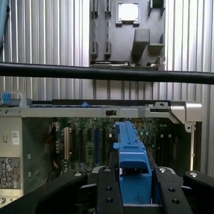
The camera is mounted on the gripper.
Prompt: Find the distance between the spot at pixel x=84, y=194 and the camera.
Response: That's 100 mm.

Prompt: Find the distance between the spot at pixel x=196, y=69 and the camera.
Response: That's 471 mm.

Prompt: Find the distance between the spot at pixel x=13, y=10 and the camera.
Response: That's 507 mm.

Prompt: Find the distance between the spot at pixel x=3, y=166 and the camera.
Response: That's 354 mm.

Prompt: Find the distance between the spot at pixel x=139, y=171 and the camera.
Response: That's 115 mm.

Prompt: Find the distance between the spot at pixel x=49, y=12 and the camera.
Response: That's 499 mm.

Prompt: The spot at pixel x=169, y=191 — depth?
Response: Looks like 82 mm.

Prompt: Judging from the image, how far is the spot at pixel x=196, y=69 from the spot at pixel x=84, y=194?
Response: ~479 mm

